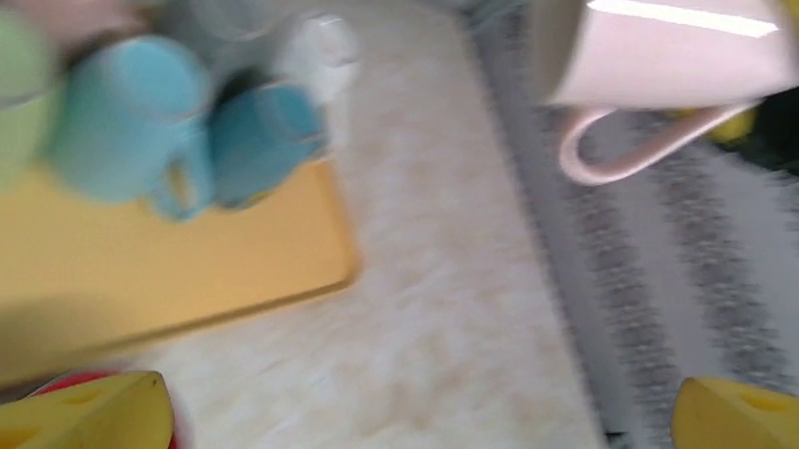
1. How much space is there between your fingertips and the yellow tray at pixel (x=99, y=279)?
326 millimeters.
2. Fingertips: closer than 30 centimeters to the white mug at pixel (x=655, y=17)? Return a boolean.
True
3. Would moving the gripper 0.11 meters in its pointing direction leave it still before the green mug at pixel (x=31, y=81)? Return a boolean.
True
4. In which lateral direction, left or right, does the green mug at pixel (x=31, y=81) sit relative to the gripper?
Left.
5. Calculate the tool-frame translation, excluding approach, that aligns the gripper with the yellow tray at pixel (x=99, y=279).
Left by 212 millimeters; down by 119 millimeters.
